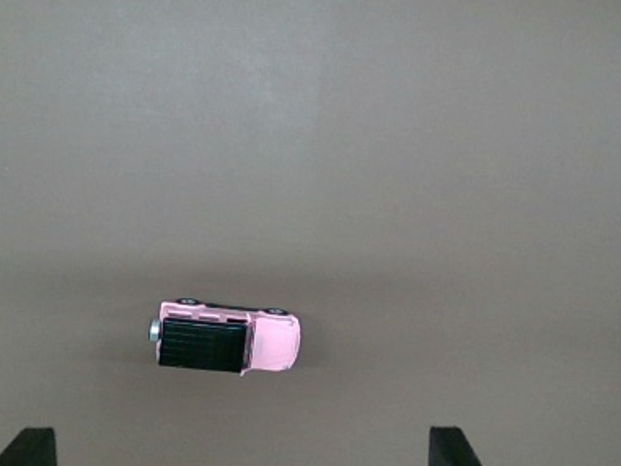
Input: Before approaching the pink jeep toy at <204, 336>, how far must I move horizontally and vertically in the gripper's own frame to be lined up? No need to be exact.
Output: 6 centimetres to the left / 8 centimetres down.
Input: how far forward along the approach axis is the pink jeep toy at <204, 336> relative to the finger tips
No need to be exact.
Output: Approximately 36 centimetres.
